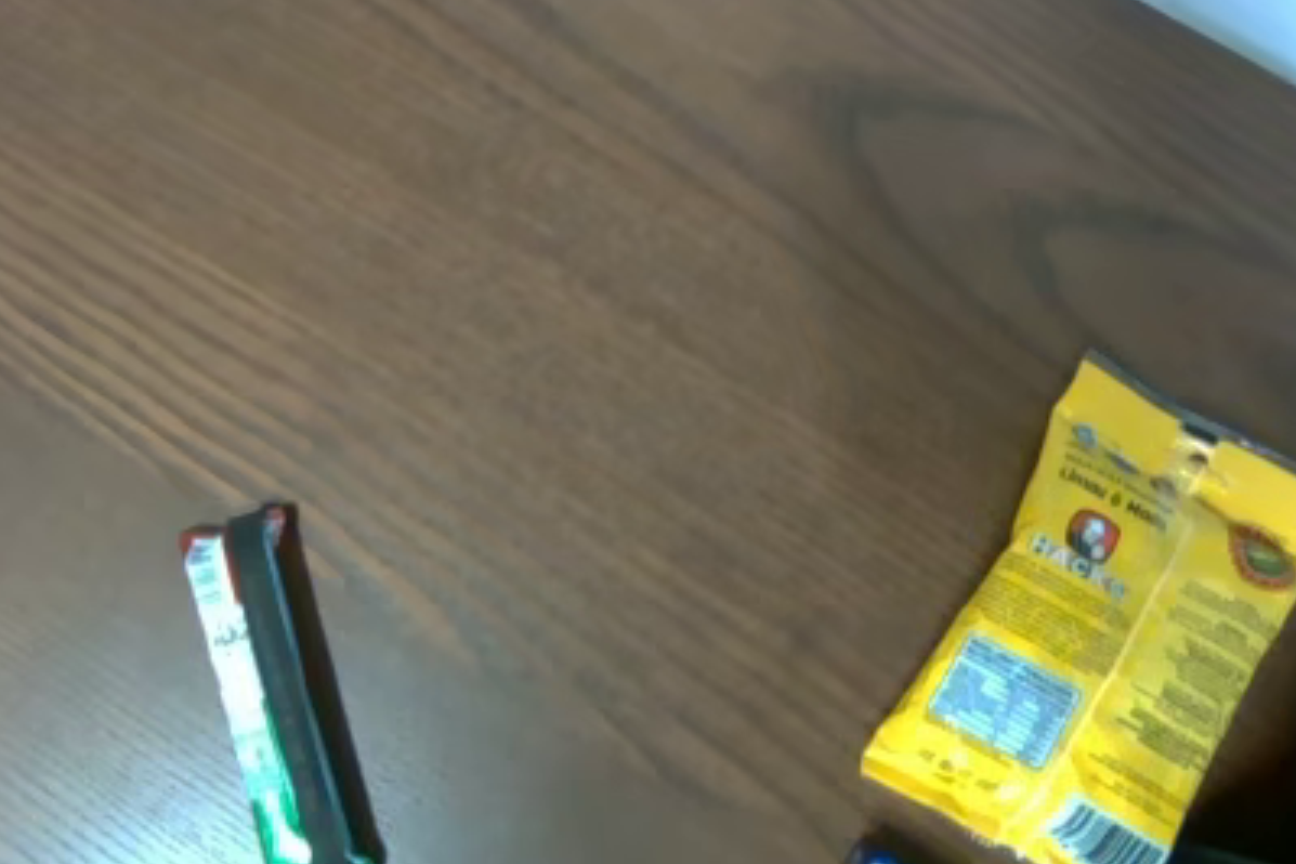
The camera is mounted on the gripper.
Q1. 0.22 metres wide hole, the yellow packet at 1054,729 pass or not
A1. Yes.

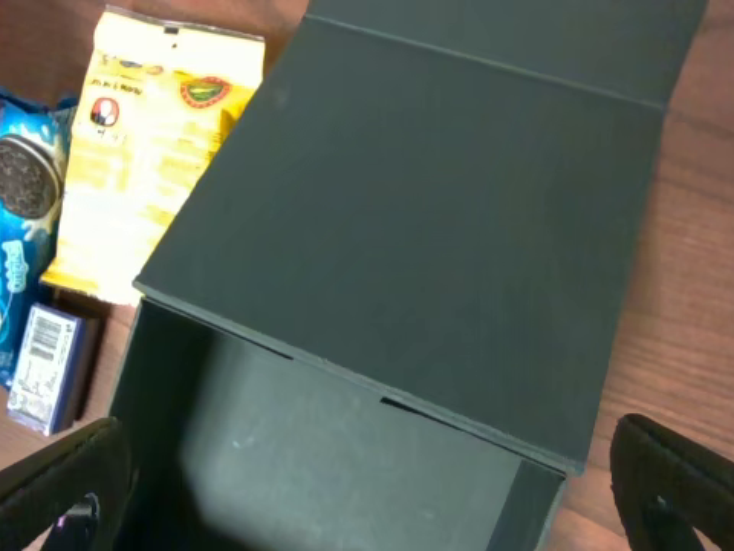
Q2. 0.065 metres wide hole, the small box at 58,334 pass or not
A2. Yes.

